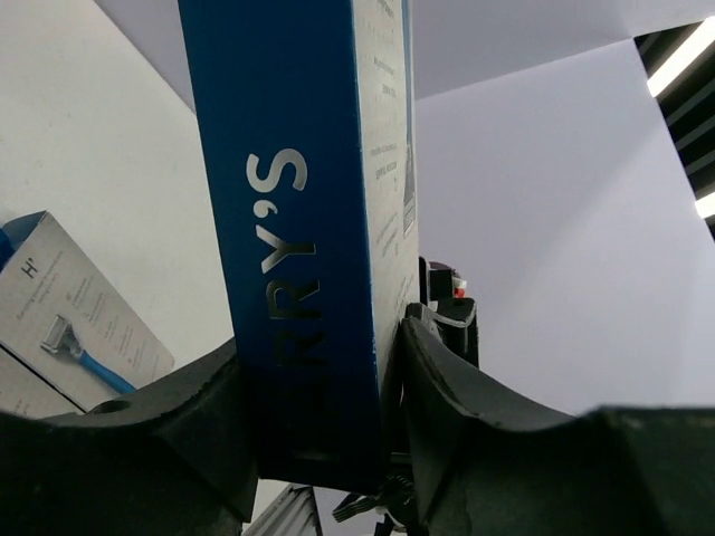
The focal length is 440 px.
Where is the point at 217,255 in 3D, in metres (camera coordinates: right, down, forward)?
(-0.233, -0.030, 0.742)

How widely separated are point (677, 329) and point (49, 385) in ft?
3.295

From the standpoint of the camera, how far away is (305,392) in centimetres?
10.5

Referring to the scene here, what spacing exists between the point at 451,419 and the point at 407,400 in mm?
56

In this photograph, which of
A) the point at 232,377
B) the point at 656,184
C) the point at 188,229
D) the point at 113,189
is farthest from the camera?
the point at 656,184

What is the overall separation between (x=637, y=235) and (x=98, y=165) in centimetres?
94.2

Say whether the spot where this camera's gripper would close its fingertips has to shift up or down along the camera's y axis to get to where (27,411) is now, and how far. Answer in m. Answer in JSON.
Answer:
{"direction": "down", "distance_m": 0.066}

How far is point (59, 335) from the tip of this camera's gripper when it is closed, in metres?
0.254

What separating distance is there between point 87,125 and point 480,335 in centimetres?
73.8

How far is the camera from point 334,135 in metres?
0.085

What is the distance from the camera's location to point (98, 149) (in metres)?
0.476

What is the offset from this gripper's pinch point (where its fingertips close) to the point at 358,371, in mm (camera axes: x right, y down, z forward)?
(6, 5, -50)

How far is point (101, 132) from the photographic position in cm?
49.0

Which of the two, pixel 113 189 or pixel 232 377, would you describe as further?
pixel 113 189

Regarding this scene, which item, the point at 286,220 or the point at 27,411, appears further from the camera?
the point at 27,411

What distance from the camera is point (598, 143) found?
916 mm

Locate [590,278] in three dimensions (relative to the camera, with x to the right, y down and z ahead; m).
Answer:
(0.473, 0.011, 0.877)

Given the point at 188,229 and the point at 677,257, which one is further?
the point at 677,257

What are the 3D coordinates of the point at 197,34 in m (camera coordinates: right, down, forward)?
(-0.030, -0.045, 0.082)

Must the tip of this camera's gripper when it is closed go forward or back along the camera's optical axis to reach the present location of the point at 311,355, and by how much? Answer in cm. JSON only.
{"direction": "back", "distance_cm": 4.8}

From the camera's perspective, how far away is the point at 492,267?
35.50 inches

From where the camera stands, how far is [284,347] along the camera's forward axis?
4.01 inches

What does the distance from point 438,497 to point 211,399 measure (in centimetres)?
4.7

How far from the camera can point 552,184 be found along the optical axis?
0.914 meters

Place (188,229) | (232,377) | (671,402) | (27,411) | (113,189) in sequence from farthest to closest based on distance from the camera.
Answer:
1. (671,402)
2. (188,229)
3. (113,189)
4. (27,411)
5. (232,377)

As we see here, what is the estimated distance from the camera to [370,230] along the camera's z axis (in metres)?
0.093

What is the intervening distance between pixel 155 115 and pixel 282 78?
0.666 meters
